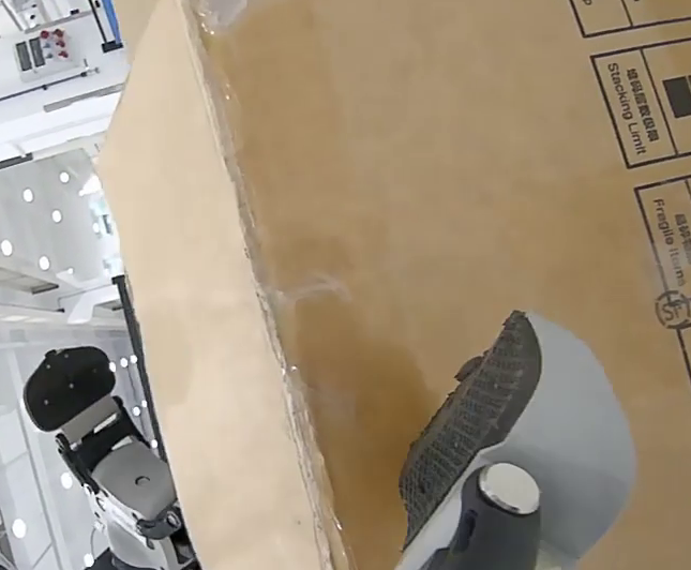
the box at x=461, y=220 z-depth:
16 centimetres
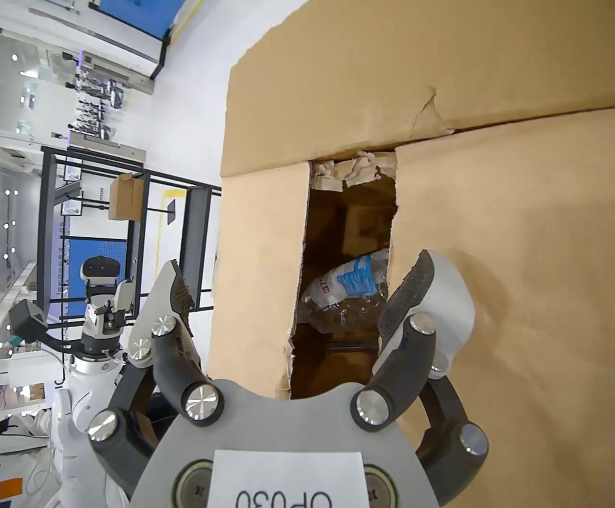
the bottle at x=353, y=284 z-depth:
25 centimetres
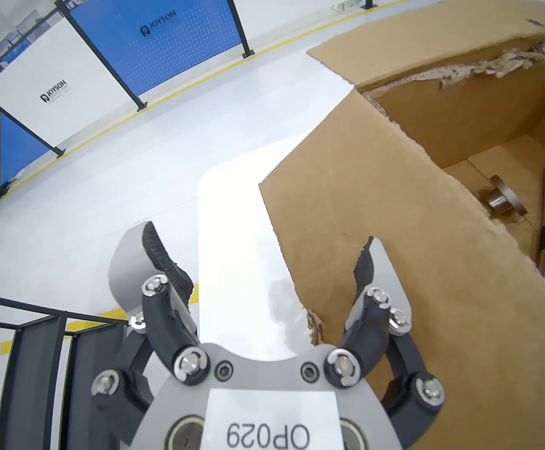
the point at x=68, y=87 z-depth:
206 centimetres
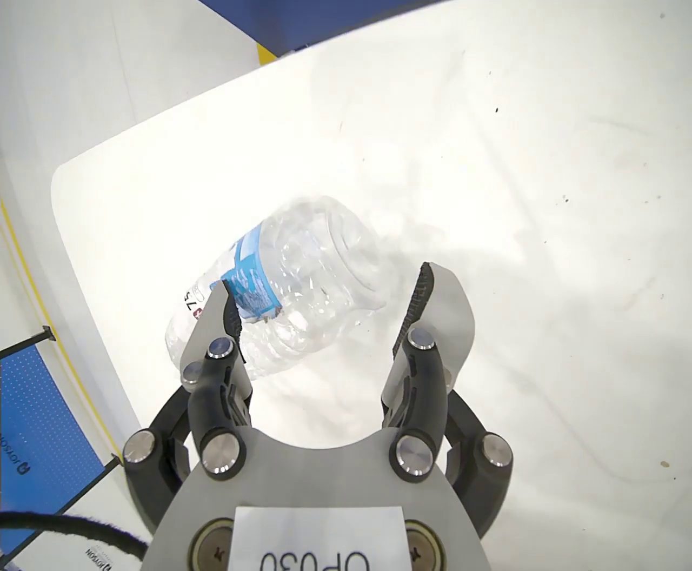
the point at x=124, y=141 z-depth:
19 centimetres
